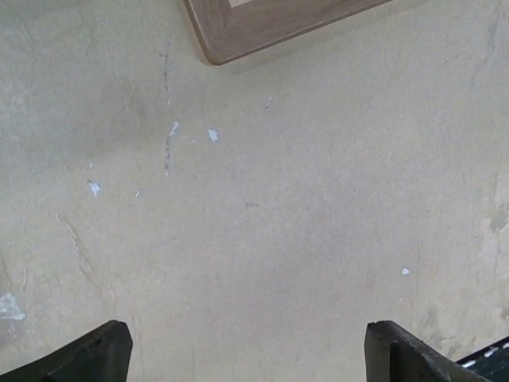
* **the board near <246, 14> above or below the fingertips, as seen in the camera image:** above
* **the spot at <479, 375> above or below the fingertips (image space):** below
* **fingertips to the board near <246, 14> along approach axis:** 16.2 cm
